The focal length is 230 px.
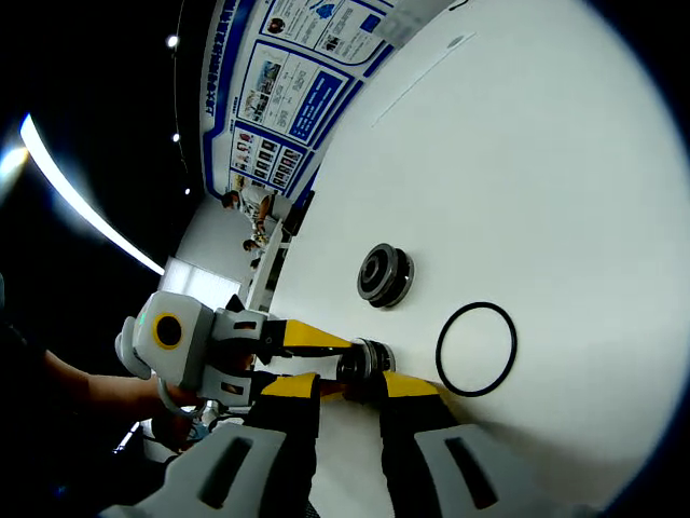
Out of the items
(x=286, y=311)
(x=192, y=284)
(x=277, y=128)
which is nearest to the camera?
(x=286, y=311)

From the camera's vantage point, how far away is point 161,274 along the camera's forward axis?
3.30 meters

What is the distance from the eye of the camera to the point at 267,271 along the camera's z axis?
6.672 feet

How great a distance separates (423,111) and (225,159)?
12.442ft

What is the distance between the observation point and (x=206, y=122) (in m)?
2.23

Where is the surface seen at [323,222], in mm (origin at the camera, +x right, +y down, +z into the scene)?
(-48, -82, 422)

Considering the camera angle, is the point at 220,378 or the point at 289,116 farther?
the point at 289,116

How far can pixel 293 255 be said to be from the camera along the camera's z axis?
58.8 centimetres

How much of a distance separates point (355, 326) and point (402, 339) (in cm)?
6.2

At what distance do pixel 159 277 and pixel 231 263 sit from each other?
167.3cm

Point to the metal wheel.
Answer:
[366,364]

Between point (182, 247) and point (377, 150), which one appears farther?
point (182, 247)

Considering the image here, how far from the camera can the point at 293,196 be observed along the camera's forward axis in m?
3.75

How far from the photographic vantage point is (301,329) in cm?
14.7

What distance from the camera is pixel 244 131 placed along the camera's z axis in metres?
2.41

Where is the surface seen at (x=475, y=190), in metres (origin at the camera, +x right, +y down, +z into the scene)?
(0.077, -0.046, 0.118)

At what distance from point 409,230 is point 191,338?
19.1 centimetres

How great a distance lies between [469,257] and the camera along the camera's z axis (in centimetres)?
11.0
